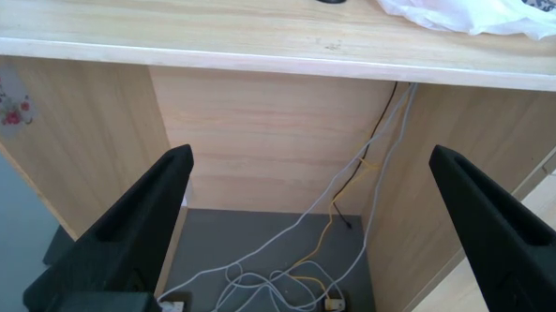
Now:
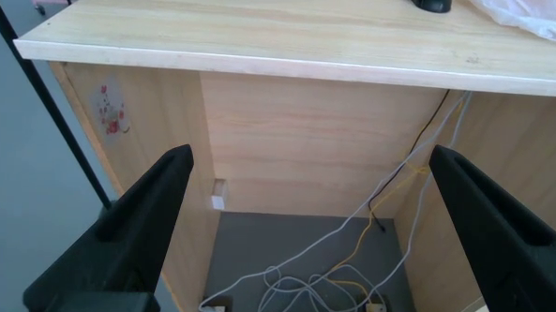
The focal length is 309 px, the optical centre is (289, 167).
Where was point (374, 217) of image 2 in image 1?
[339, 214]
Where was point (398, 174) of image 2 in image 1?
[358, 170]
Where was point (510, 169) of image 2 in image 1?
hidden
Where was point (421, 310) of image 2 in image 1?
[379, 306]
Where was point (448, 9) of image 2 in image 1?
[344, 0]
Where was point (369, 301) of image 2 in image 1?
[327, 296]
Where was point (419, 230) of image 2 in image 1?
[378, 226]
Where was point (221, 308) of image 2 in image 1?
[180, 304]
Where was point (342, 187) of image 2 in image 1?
[305, 184]
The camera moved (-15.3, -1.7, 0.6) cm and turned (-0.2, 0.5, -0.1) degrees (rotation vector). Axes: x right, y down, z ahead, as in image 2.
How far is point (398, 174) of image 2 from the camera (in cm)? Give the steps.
In image 1: (358, 170)
Lens distortion: small
Without the rotation = (358, 170) rotated by (0.2, -0.5, 0.1) degrees = (355, 169)
Parallax in x = 355 - 398 = -43 px
Pixels from centre = 355 - 289 = 66 px
Depth = (focal length × move right - pixels from centre × move ahead) / parallax = (309 × (-15.3) - 66 × 0.6) / (-43) = (-4727.7 - 39.6) / (-43) = -4767.3 / (-43) = 110.9 cm
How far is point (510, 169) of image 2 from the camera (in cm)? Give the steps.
In image 1: hidden, so can't triangulate
Estimated depth ≈ 69.0 cm
